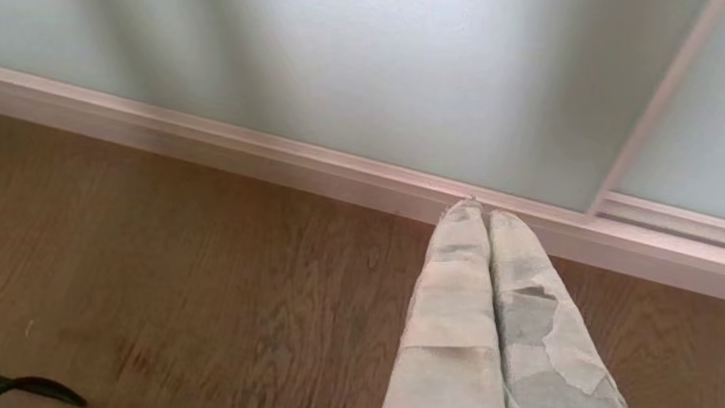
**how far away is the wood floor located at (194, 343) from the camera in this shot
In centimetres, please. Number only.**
73.4

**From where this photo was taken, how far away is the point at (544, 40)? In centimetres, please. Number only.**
51.6

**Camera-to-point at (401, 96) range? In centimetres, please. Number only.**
63.7

